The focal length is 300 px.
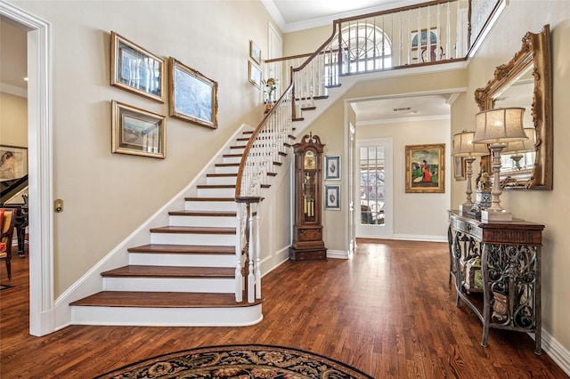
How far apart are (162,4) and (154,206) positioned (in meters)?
2.52

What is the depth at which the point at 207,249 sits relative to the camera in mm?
3236

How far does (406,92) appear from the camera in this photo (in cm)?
489

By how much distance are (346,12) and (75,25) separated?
6.26 metres

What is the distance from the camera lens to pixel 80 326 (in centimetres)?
257

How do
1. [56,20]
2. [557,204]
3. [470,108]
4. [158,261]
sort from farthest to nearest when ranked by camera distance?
[470,108] > [158,261] > [56,20] > [557,204]

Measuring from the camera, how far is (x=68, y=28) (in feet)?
8.62

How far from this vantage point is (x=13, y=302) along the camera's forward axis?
121 inches

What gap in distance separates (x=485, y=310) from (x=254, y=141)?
9.23 ft

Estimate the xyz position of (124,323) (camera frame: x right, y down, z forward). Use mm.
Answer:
(-1370, 1142, 2594)

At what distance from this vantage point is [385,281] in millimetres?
3865

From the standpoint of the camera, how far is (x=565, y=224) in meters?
1.96

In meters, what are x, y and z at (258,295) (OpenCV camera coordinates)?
(-0.24, 0.97, 2.77)

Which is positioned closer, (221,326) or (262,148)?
(221,326)

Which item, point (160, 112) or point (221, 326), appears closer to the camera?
point (221, 326)

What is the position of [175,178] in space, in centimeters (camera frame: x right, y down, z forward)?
(-147, -15, 407)

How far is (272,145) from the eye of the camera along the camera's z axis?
465cm

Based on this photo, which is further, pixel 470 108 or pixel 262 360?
pixel 470 108

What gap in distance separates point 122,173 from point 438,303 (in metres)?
3.55

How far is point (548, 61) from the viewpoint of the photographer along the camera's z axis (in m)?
2.16

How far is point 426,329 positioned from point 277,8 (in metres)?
7.34

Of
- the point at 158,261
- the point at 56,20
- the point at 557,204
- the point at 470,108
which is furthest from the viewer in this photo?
the point at 470,108

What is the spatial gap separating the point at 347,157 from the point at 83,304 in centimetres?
421
